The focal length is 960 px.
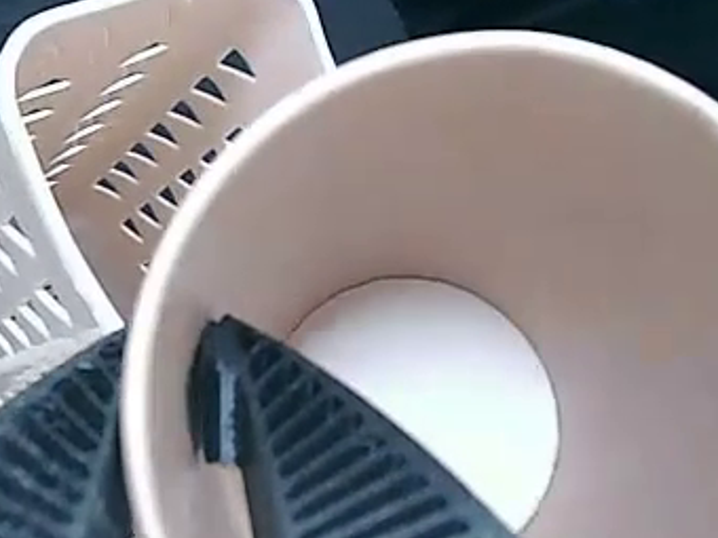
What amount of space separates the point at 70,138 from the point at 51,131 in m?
0.013

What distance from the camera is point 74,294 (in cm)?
19.0

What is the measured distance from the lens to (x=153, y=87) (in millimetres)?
253

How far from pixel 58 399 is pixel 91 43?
0.123 metres

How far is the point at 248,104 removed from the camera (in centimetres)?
25.0

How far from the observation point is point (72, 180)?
0.971 feet

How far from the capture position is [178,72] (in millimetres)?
249

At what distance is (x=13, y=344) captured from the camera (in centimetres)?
23.2

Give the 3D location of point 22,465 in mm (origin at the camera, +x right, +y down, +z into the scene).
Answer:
(-35, 20, 98)

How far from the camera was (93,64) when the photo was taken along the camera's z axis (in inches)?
8.75

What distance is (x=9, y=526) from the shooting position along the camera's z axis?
9.1cm

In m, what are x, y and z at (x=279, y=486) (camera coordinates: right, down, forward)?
(-0.008, 0.022, 0.100)

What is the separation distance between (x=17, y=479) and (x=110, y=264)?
0.754 ft

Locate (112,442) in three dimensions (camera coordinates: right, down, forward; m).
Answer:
(-0.027, 0.019, 0.106)

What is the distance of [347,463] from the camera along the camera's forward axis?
10.3 centimetres
